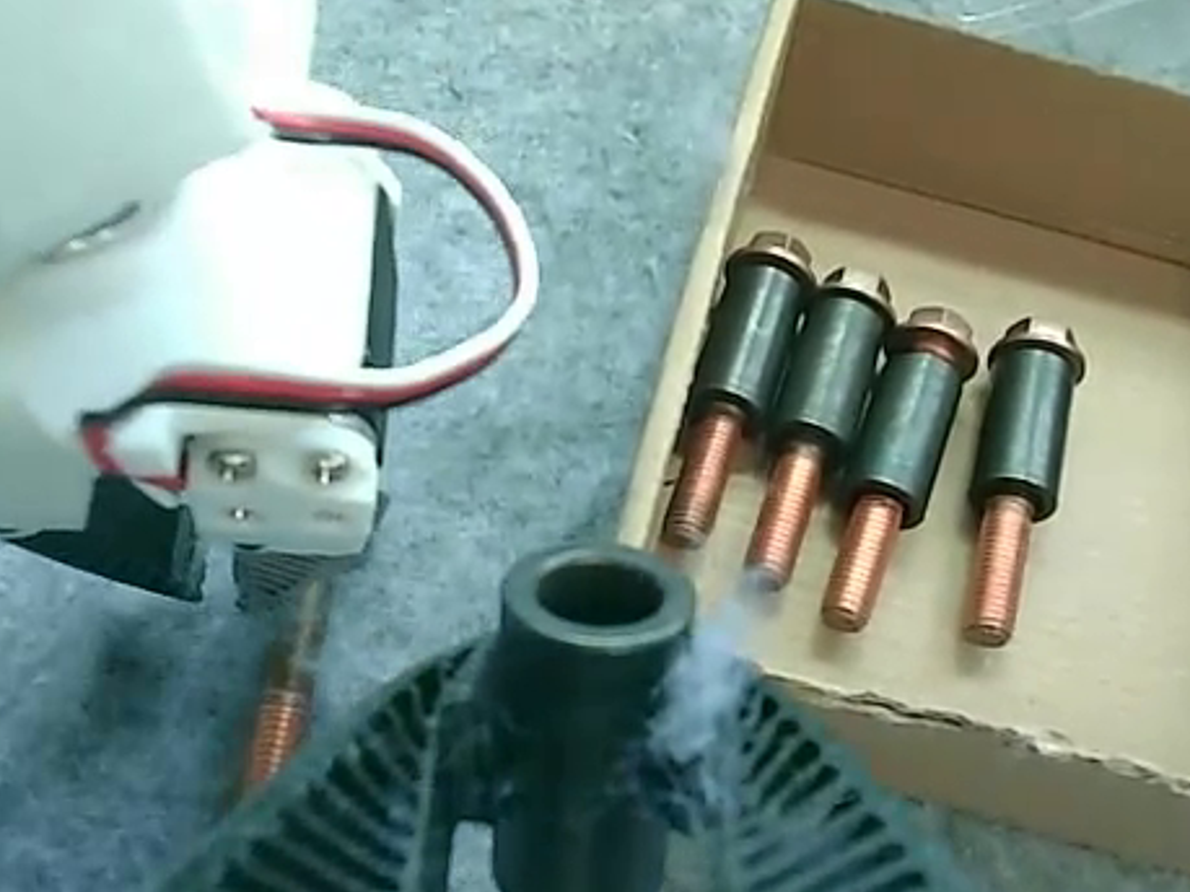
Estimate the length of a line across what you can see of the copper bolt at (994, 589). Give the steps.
Actual size: about 3.2 cm
Edges: (985, 647), (1011, 496)
Apparent size = sqrt((1011 - 985)^2 + (647 - 496)^2) = 153 px
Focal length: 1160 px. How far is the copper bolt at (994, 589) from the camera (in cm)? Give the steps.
Depth = focal length * actual size / apparent size = 1160 * 3.2 / 153 = 24.3 cm
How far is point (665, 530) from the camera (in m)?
0.232
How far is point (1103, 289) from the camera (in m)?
0.287
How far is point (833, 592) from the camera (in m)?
0.226
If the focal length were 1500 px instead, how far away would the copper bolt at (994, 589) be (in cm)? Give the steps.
Depth = focal length * actual size / apparent size = 1500 * 3.2 / 153 = 31.4 cm
